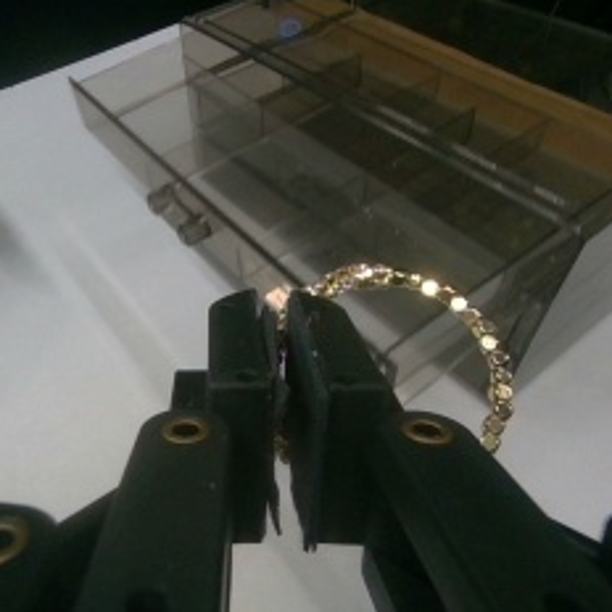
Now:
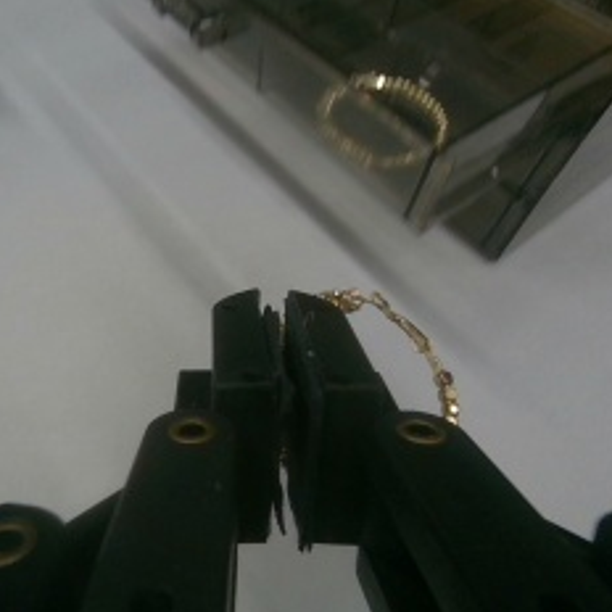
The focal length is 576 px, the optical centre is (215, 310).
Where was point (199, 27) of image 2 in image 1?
[185, 230]
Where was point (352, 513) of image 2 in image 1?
on the gripper
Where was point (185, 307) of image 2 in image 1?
hidden
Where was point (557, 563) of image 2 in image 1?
on the gripper
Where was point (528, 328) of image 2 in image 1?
[534, 478]
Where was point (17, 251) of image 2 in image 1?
[44, 417]
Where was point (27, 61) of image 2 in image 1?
[62, 231]
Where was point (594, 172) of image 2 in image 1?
[589, 314]
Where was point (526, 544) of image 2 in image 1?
on the gripper
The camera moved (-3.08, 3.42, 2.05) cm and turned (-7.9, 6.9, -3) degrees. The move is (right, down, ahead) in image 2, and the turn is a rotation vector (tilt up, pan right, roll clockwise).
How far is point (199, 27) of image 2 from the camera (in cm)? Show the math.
Same point in image 1: (185, 230)
Lens distortion: small
Without the rotation = (185, 230) rotated by (7.9, -6.9, 3) degrees = (119, 142)
Disparity in y = 142 - 27 = 115 px
Pixels from centre = 142 - 310 = -168 px
Depth = (focal length * move down - pixels from centre * move ahead) / disparity = (576 * 3.42 - (-168) * 2.05) / 115 = (1969.92 - (-344.4)) / 115 = 2314.32 / 115 = 20.1 cm
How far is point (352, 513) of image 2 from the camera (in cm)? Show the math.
Same point in image 1: it moves with the camera, so can't triangulate
Depth by eye: about 7.8 cm
